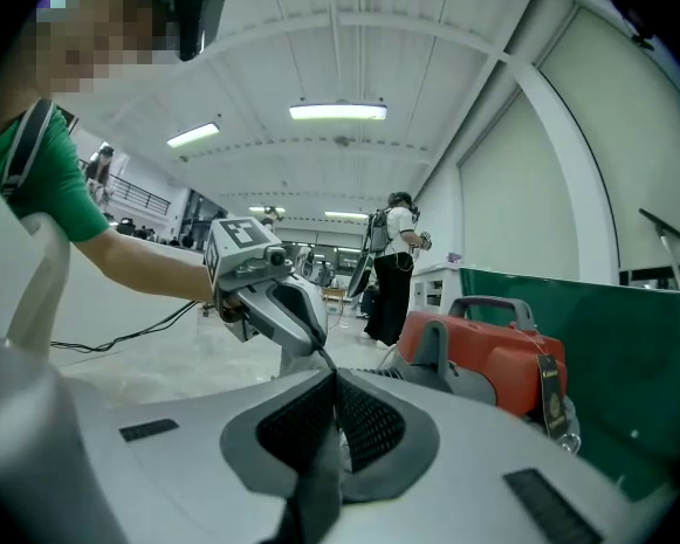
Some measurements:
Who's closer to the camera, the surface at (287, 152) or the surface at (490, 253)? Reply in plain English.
Comparing the surface at (287, 152) and the surface at (490, 253), the smaller distance from the camera belongs to the surface at (490, 253).

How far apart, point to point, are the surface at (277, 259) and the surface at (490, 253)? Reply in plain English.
From the surface at (277, 259) to the surface at (490, 253) it is 2.08m.

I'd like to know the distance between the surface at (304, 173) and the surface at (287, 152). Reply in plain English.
The surface at (304, 173) and the surface at (287, 152) are 0.90m apart.

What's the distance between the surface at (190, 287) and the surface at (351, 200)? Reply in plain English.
The actual distance between the surface at (190, 287) and the surface at (351, 200) is close to 4.86m.

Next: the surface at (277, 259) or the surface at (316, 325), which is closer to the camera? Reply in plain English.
From the camera's viewpoint, the closer of the surface at (277, 259) and the surface at (316, 325) is the surface at (316, 325).

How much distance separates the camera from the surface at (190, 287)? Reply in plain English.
From the lens, the surface at (190, 287) is about 0.23m away.

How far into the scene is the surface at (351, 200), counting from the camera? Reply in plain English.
The depth of the surface at (351, 200) is 4.64m.

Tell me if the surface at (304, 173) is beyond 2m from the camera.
yes

